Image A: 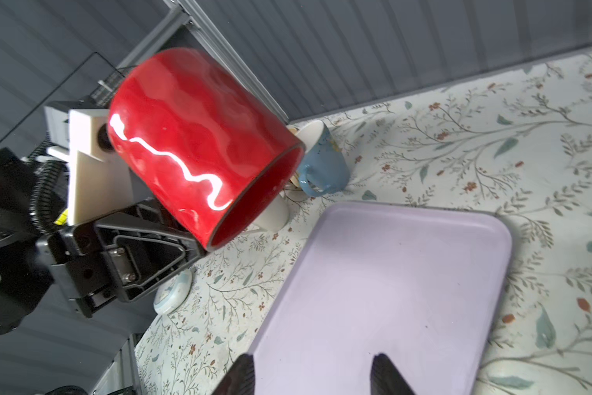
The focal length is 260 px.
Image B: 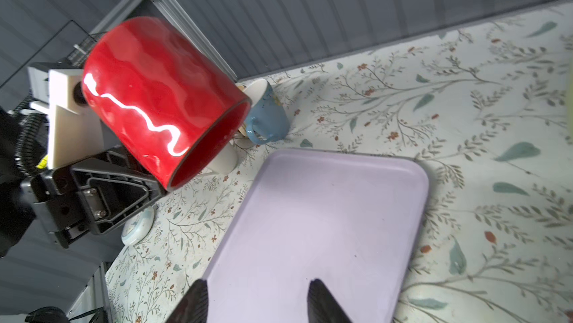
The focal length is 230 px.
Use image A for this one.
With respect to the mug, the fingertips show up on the right side of the frame.
